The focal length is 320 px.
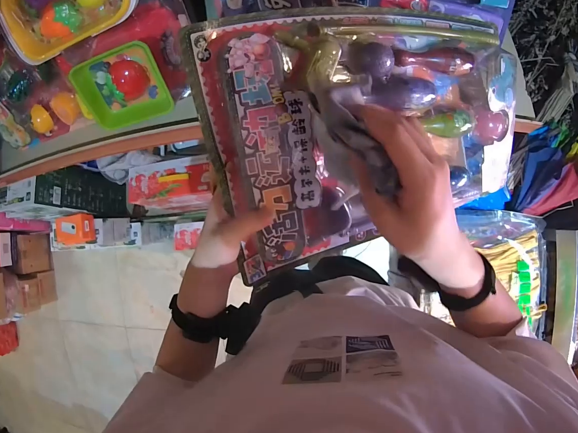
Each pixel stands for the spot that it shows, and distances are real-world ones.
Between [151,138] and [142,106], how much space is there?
3.94 inches

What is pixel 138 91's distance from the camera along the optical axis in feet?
1.186

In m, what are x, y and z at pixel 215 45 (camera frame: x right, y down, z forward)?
(-0.067, -0.156, 0.249)

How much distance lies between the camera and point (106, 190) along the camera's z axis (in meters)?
1.163

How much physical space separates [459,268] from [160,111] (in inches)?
15.29

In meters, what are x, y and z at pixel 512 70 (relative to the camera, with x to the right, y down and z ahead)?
(0.295, -0.202, 0.309)

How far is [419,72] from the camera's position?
326mm

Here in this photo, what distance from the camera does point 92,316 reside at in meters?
1.488

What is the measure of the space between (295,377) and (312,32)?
0.313 metres

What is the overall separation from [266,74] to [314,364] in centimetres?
25.4

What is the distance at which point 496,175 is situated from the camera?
379mm

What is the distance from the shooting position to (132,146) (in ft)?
1.521

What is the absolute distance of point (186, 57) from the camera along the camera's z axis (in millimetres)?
244

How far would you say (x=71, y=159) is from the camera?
0.481 m

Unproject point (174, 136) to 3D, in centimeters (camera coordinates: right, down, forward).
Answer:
(-17.8, -12.6, 45.8)

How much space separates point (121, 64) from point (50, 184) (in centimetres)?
78.6

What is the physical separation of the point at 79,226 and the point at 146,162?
0.415 metres

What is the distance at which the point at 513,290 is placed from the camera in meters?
0.777
